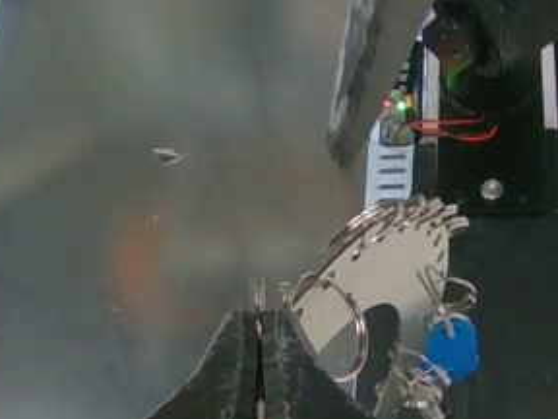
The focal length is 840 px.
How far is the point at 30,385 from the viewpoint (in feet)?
1.854

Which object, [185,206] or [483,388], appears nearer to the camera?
[483,388]

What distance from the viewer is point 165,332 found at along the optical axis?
0.559 metres

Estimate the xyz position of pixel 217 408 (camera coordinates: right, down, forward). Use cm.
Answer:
(-0.7, 2.3, 9.6)

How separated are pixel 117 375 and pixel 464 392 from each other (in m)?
0.225

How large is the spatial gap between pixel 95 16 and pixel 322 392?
0.648 m

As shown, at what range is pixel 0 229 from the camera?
0.628m

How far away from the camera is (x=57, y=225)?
617 millimetres

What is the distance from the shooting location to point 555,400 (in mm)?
484

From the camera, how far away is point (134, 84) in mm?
660

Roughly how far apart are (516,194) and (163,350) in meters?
0.252

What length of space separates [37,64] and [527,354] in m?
0.449

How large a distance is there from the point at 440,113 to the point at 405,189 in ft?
0.196

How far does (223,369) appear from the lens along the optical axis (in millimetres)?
110

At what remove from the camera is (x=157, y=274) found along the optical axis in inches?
22.85

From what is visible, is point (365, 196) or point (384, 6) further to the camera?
point (365, 196)

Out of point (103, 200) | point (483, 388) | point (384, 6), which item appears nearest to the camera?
point (384, 6)

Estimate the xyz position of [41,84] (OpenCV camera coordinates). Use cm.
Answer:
(-19.4, -10.2, 68.2)

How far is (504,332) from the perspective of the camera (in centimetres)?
50.8

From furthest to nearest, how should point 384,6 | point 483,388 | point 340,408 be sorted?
point 483,388 > point 384,6 > point 340,408

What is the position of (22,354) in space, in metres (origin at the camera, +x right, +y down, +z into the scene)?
(-0.179, 0.101, 0.578)

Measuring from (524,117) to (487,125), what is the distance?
2.5 cm

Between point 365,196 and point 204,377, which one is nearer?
point 204,377
